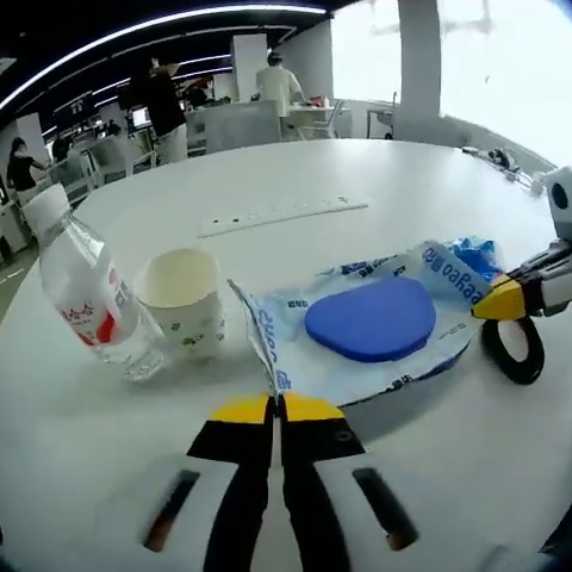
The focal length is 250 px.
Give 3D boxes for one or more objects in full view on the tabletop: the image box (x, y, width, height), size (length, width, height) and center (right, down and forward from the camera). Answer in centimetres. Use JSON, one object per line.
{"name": "paper cup", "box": [133, 249, 92, 110], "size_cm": [6.7, 6.3, 8.0], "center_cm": [-8.3, 2.3, 20.3]}

